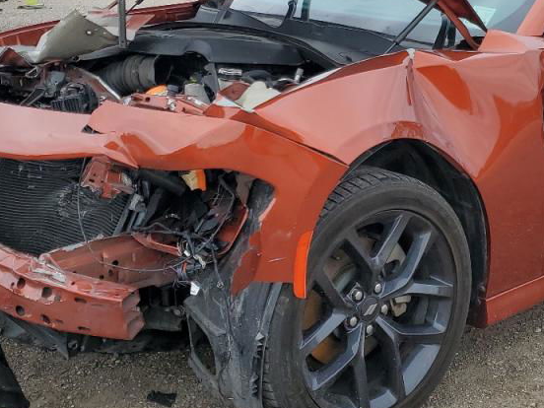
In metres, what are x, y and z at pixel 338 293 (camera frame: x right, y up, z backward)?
(0.20, -0.26, -2.69)

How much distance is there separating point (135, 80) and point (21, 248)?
2.30 ft

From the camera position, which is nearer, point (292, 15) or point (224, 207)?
point (224, 207)

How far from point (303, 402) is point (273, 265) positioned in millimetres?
426

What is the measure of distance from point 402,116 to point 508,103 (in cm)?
42

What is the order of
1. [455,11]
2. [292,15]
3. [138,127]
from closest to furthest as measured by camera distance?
[138,127] < [455,11] < [292,15]

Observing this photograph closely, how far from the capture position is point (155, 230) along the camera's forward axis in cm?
268

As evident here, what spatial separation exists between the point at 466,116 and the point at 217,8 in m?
1.61

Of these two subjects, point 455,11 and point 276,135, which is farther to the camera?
point 455,11

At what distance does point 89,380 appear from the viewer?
332 centimetres

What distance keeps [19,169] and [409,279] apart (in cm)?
128

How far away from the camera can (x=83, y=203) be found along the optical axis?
290 cm

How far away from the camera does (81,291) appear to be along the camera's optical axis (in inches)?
98.3

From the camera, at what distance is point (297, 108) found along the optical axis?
2.50 m

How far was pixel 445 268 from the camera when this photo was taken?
2857 mm

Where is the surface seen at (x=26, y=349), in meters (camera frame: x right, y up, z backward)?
(-0.88, -0.52, -3.55)

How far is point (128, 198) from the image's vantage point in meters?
2.76

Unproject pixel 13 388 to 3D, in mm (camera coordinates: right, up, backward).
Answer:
(-791, -568, -3063)

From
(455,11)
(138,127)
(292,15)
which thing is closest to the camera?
(138,127)

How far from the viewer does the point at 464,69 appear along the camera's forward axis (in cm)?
281

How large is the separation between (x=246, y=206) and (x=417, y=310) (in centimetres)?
76

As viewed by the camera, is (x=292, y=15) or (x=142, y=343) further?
(x=292, y=15)

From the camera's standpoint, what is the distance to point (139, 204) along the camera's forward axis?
272 centimetres
